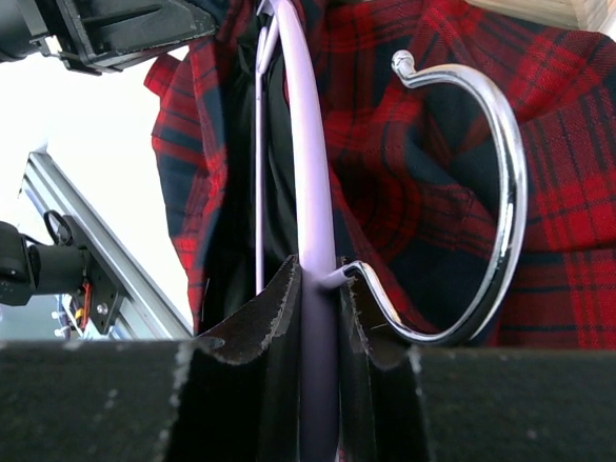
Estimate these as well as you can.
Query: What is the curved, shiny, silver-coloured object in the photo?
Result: It is the metal hook of a clothes hanger.
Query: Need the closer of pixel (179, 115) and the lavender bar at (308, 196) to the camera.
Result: the lavender bar at (308, 196)
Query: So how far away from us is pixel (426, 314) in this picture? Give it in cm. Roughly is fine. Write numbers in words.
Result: twenty-two centimetres
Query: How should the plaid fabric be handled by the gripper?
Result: Gently, without snagging or pulling it.
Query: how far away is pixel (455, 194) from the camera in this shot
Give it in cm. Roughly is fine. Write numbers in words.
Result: twenty centimetres
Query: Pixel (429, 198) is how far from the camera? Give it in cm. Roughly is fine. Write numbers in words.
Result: twenty-one centimetres
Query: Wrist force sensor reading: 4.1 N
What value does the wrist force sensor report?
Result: The wrist force sensor reports 4.1 N.
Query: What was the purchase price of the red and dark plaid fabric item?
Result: The purchase price cannot be determined from the photo.
